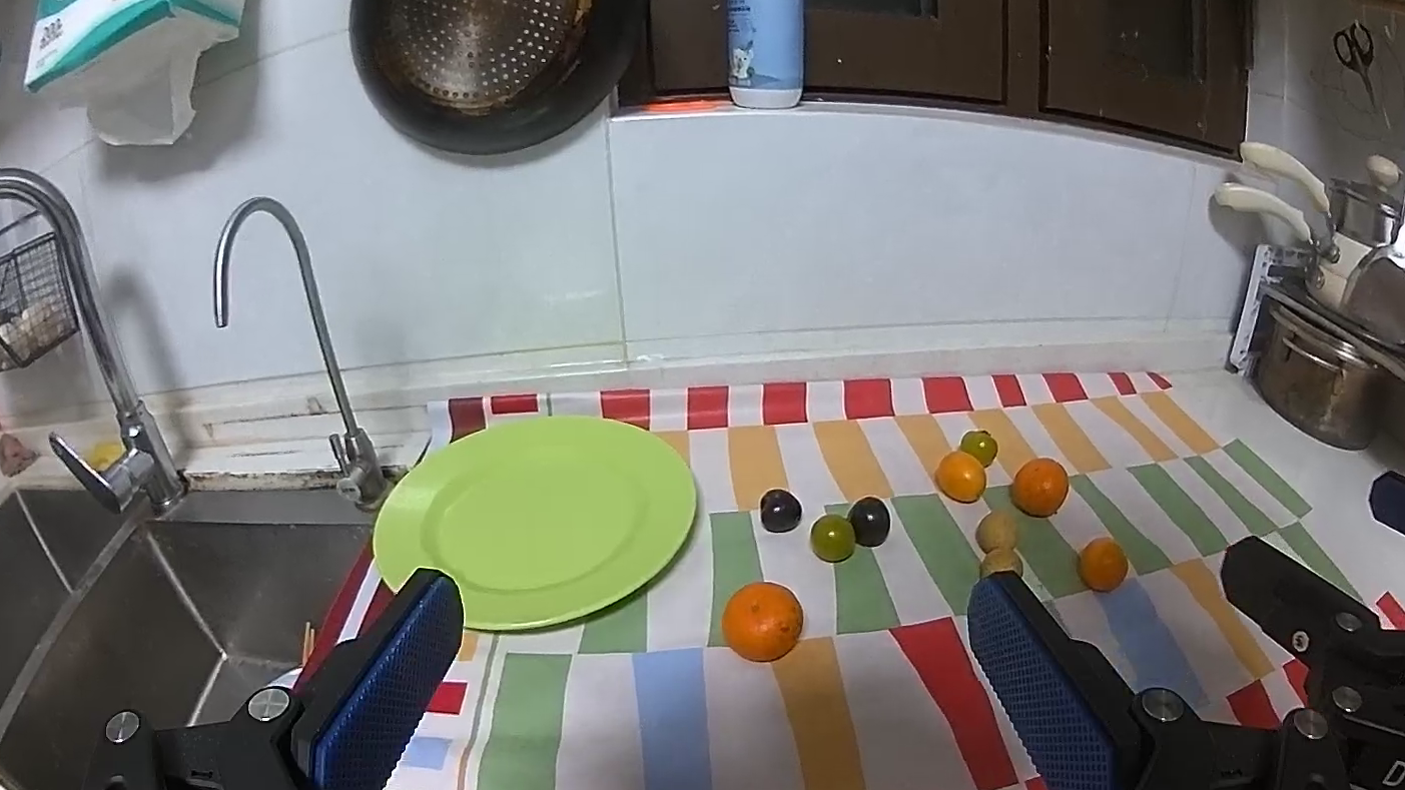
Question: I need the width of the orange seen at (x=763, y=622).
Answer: About 4.0 centimetres

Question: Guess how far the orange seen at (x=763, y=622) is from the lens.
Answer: About 29.0 centimetres

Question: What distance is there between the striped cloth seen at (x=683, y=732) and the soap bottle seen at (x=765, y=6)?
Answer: About 47.8 centimetres

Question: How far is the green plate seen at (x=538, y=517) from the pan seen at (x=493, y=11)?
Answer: About 35.1 centimetres

